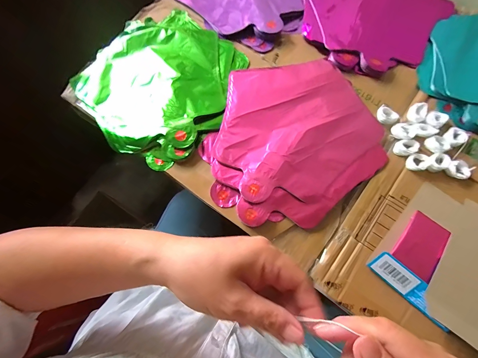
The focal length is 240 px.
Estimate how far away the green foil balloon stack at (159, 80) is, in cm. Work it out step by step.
Endpoints: (216, 33), (107, 142)
True size: about 24.4 cm
Apparent size = sqrt((216 - 107)^2 + (142 - 33)^2) = 154 px
Distance = focal length * true size / apparent size = 240 * 24.4 / 154 = 38.0 cm
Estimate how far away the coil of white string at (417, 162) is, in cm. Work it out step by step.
Endpoints: (405, 162), (430, 162)
True size: about 3.5 cm
Apparent size = 430 - 405 = 25 px
Distance = focal length * true size / apparent size = 240 * 3.5 / 25 = 33.6 cm
